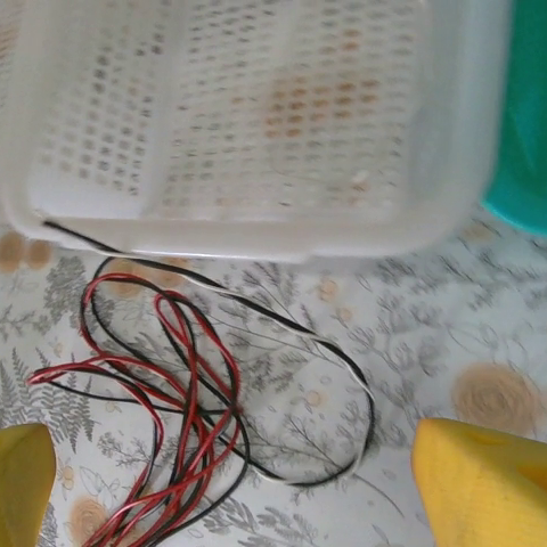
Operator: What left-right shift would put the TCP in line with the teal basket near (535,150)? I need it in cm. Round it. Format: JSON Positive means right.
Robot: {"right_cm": 16}
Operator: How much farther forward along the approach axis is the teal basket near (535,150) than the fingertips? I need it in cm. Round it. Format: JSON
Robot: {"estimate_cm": 17}
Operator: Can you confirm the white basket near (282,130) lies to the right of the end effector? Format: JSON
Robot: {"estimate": true}
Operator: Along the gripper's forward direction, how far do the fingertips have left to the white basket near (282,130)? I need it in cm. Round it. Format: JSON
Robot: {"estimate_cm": 25}
